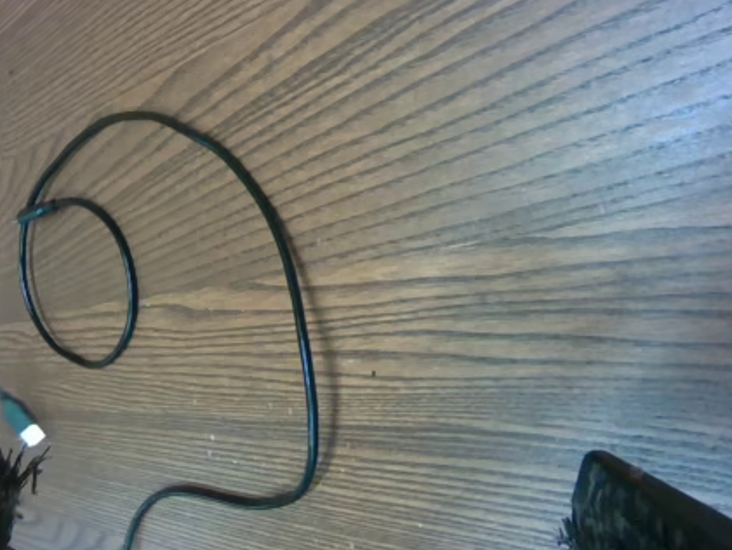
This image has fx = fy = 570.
depth difference (point (139, 275) farther than point (579, 526)) (m) = 0.23
point (414, 378) to point (635, 96) depth separation (m) = 0.05
distance point (414, 378) to point (139, 275) (m) = 0.19
distance between point (579, 526) and point (635, 96) (m) = 0.14
shallower of point (211, 216) and point (715, 124) = point (715, 124)
estimated depth of point (259, 169) (m) = 0.27
Distance (point (715, 124), point (211, 216)) (m) = 0.22
